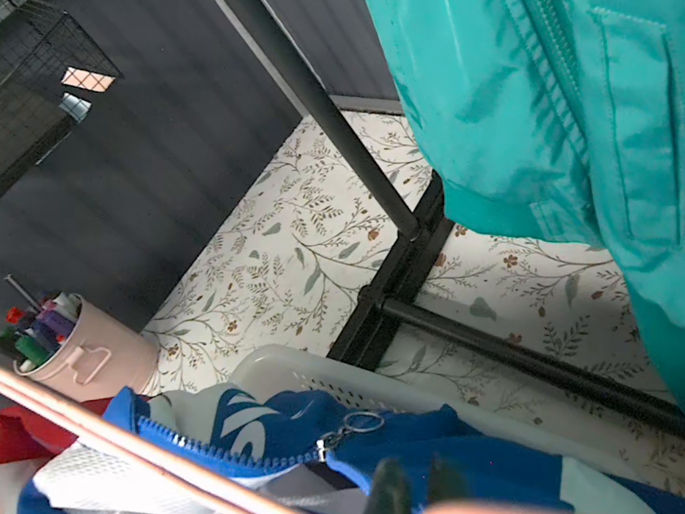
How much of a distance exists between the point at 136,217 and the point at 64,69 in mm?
222

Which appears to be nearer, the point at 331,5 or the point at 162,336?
the point at 331,5

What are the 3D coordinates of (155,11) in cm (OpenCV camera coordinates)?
(-25.2, -31.7, 76.7)

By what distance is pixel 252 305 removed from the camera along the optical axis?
0.712 m

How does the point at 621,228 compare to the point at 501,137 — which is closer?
the point at 621,228

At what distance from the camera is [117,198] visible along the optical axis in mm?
799

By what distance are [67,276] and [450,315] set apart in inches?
20.38

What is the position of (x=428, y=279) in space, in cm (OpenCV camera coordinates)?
(9.3, 2.0, 57.6)

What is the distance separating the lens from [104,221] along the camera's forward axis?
2.607 ft

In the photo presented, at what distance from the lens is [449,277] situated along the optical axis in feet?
1.846

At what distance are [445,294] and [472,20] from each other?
349 mm

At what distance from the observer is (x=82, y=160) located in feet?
2.494

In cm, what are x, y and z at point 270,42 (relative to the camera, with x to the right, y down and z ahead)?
(-5.4, -15.5, 41.9)

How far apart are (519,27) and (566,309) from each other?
0.304m

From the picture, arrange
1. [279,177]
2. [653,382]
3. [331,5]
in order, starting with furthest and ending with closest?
[279,177]
[331,5]
[653,382]

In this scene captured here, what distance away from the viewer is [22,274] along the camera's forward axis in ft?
2.465

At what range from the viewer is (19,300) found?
75.7cm

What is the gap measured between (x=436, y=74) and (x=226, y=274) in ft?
1.758

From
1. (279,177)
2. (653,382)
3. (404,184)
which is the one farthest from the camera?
(279,177)

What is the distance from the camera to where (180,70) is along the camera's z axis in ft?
2.653

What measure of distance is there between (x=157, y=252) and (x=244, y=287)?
185 millimetres

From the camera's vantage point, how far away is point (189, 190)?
2.822 feet

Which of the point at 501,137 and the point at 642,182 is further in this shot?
the point at 501,137
